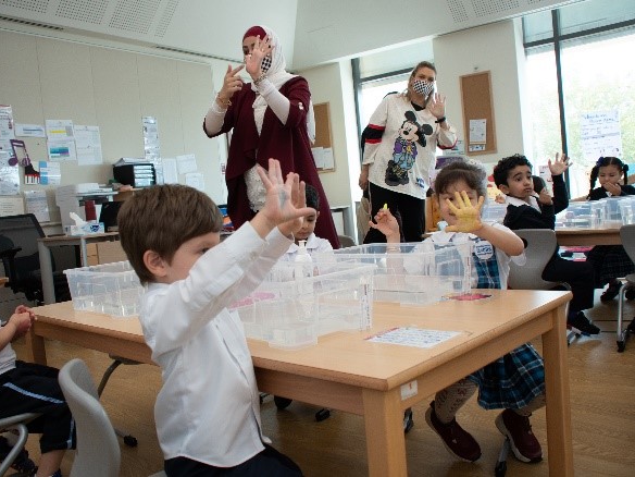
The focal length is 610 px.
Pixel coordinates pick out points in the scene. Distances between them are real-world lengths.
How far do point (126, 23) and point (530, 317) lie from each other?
19.8 ft

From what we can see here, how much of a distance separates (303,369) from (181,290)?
0.27 m

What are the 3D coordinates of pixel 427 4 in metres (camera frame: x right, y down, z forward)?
(1.29, -2.72, 7.11)

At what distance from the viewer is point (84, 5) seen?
5917mm

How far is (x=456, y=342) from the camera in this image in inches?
47.9

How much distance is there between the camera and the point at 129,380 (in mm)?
3446

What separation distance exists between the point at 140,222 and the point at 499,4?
6.49 metres

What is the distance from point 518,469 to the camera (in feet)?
6.64

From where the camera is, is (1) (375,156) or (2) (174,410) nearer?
(2) (174,410)

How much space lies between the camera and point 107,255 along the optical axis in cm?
526

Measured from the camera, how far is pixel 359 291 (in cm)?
145

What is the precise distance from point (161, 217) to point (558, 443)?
4.04 feet

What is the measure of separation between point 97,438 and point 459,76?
22.8 ft

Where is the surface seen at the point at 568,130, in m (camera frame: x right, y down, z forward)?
(2.94, -1.27, 7.19)

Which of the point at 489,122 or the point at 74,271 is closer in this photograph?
the point at 74,271

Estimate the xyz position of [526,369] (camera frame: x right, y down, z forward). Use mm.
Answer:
(638, 399, 1863)

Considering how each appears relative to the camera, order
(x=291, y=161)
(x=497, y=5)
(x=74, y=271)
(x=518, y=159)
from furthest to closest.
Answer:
(x=497, y=5)
(x=518, y=159)
(x=291, y=161)
(x=74, y=271)

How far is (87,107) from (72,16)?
89 cm

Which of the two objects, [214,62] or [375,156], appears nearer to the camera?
[375,156]

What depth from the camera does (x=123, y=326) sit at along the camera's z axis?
1684 millimetres

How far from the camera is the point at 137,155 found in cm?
673

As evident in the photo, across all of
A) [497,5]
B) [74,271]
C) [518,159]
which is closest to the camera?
[74,271]

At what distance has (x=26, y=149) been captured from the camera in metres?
5.76
